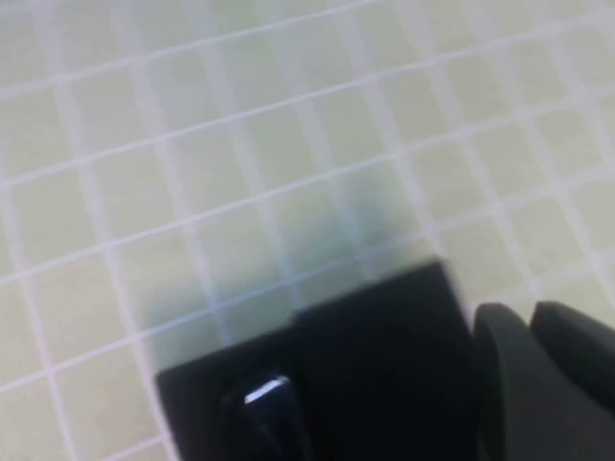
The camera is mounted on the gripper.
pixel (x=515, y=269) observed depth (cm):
33.8
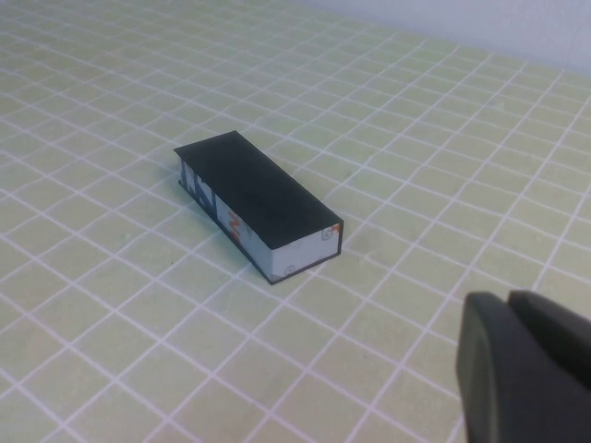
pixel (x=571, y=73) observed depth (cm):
73.4
